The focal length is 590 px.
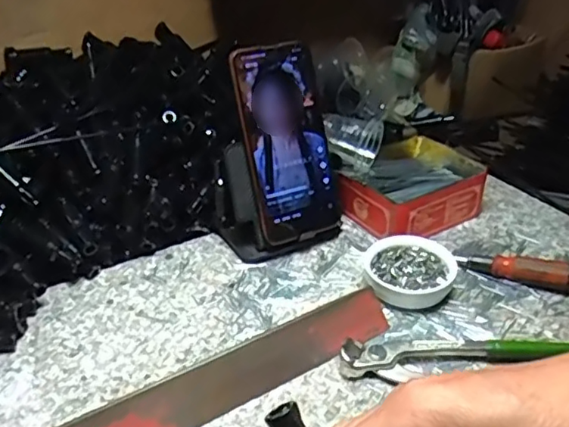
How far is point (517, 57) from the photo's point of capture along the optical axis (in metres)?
0.753

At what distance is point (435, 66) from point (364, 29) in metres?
0.120

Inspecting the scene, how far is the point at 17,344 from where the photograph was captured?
441mm

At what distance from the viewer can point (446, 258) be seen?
0.481 metres

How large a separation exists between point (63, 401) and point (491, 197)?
1.489 feet

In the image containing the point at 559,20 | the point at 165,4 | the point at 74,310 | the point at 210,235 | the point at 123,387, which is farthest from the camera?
the point at 559,20

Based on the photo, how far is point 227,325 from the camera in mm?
456

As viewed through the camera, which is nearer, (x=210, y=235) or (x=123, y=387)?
(x=123, y=387)

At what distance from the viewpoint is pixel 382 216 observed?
1.767ft

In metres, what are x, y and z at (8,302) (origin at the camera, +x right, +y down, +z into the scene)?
(-0.213, 0.069, 0.455)

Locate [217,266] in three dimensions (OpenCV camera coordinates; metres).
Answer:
(-0.059, 0.047, 0.522)

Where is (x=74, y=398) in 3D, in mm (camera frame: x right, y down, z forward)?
(-142, 125, 397)

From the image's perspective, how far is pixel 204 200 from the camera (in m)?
0.561

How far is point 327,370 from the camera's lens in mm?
416

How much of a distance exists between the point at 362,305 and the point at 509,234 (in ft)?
0.633

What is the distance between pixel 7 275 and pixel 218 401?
211 mm

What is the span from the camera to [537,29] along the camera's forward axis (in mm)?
990

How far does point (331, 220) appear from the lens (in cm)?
54.3

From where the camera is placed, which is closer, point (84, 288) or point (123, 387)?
point (123, 387)

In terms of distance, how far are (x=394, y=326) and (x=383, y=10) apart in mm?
512

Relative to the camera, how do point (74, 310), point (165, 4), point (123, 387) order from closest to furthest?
point (123, 387)
point (74, 310)
point (165, 4)

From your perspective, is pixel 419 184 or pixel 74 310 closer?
pixel 74 310

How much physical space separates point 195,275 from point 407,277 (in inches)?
7.11
